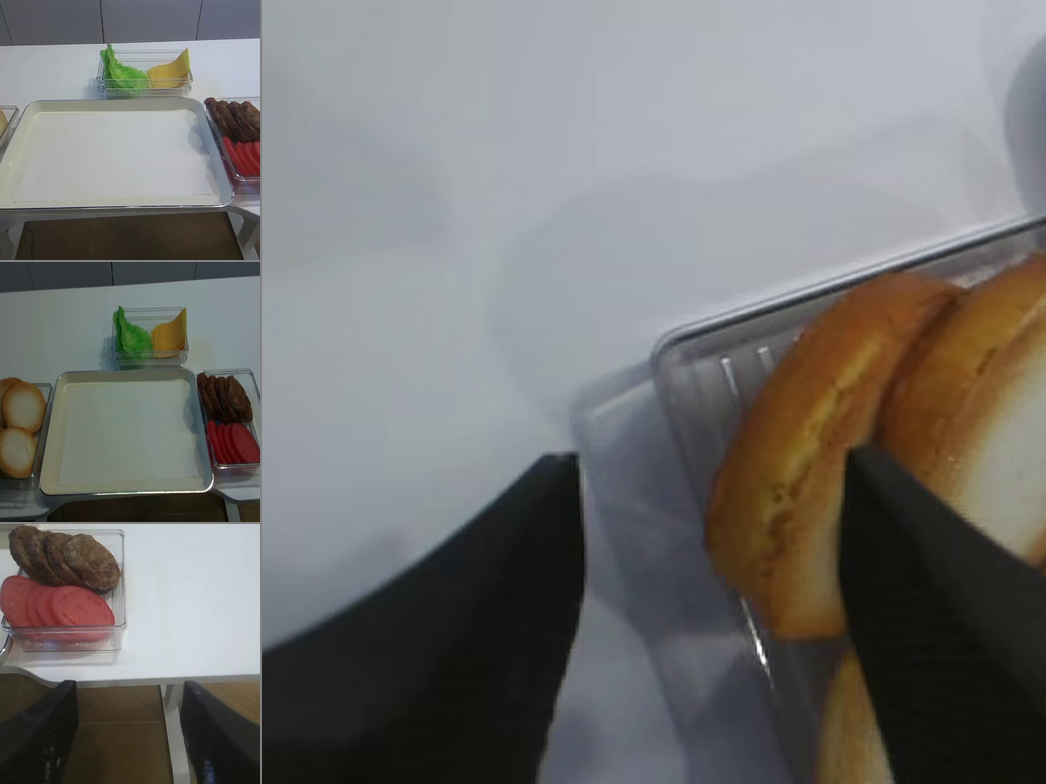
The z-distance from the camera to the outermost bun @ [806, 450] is 17.3 centimeters.
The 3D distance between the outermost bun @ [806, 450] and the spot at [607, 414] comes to 9.4 centimeters.
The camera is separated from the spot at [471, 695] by 7.2 centimeters.
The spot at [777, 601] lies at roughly 18.5 centimeters from the camera.
